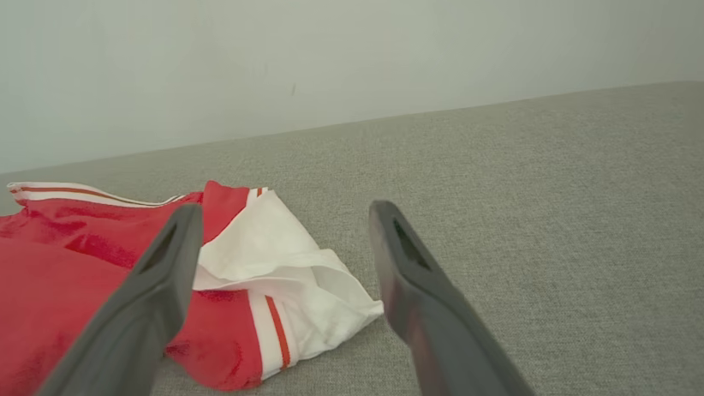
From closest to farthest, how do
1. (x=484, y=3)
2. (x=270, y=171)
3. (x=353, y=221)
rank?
(x=353, y=221)
(x=270, y=171)
(x=484, y=3)

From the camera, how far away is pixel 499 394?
0.064 metres

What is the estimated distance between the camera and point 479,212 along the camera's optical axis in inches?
11.16

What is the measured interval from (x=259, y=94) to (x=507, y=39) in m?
0.338

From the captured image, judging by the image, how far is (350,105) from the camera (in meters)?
0.613

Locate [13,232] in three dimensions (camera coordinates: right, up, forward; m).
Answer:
(-0.241, -0.025, 0.270)

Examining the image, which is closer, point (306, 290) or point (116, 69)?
point (306, 290)

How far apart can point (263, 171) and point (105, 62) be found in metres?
0.401

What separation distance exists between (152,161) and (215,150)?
71mm

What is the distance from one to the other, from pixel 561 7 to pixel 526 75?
3.41 inches

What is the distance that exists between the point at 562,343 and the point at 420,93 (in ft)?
1.482

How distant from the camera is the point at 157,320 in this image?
0.263ft

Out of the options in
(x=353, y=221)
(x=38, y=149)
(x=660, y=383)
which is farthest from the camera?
(x=38, y=149)

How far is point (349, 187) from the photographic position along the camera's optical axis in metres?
0.330

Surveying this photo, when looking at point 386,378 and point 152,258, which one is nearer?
point 152,258

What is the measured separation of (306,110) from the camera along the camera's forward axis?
0.619 metres

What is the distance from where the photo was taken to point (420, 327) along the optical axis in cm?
7.9

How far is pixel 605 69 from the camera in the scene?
57.5 centimetres

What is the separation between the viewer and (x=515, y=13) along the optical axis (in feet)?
1.788

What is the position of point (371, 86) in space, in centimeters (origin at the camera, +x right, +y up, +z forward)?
(2.6, 15.7, 59.7)

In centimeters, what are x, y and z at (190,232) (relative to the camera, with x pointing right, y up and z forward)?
(-4.0, -0.8, 9.9)

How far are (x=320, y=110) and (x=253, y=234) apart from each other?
0.385 metres
